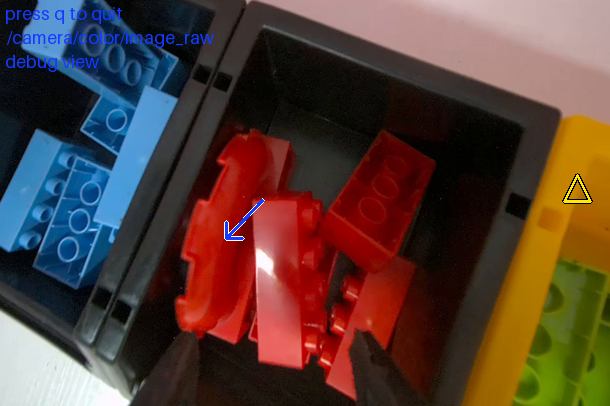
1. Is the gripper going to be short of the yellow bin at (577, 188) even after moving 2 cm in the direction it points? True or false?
true
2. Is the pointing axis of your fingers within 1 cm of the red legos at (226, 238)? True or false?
false
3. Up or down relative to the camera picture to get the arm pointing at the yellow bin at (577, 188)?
up
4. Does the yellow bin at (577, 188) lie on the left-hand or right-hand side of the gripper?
right
